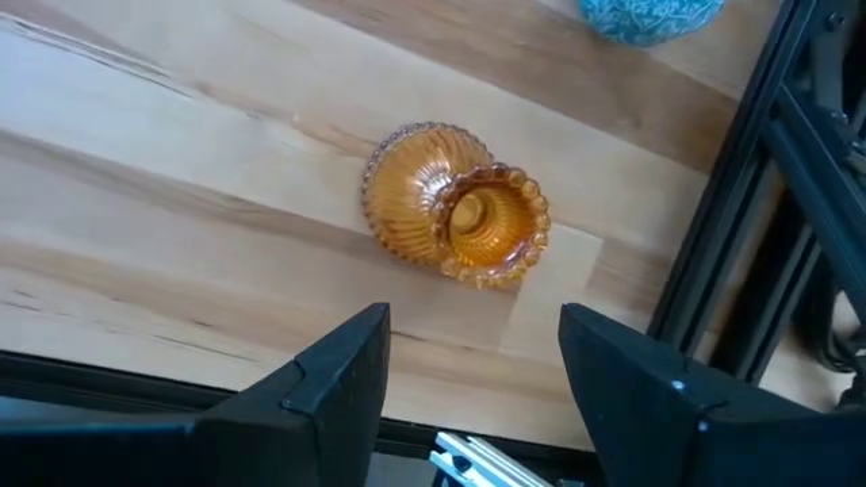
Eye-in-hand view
[request] Locate the amber candle stick holder @ (455,207) first; is the light blue holder @ (639,22) on its left or right side in the image?
A: left
B: right
[reply] B
[request] To land on the light blue holder @ (639,22), should the amber candle stick holder @ (455,207) move up or down on screen?
A: down
B: up
[reply] B
